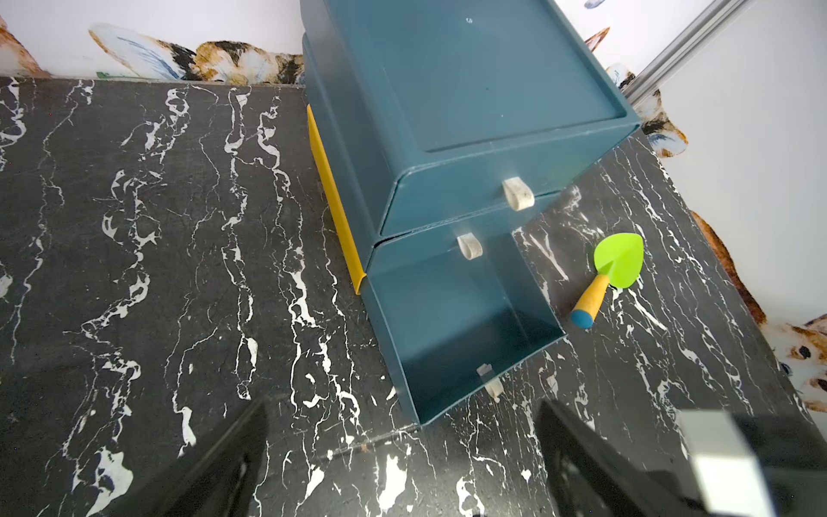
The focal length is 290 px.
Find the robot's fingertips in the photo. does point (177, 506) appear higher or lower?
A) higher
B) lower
B
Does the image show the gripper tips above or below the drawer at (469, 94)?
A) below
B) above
A
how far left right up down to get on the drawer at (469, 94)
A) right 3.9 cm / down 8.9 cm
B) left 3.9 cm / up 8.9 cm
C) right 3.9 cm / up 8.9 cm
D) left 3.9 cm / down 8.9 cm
C
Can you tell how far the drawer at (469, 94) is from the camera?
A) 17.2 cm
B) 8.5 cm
A
